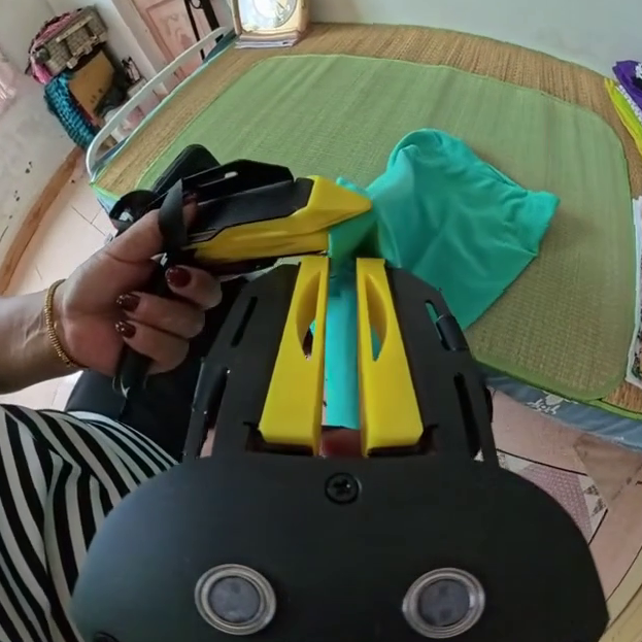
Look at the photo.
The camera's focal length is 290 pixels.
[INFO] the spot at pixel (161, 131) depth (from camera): 755 millimeters
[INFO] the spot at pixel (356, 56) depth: 645 millimeters
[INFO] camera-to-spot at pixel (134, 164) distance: 730 millimeters
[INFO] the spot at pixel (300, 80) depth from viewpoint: 661 millimeters
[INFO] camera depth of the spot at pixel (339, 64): 648 millimeters
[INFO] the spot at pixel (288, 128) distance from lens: 607 millimeters
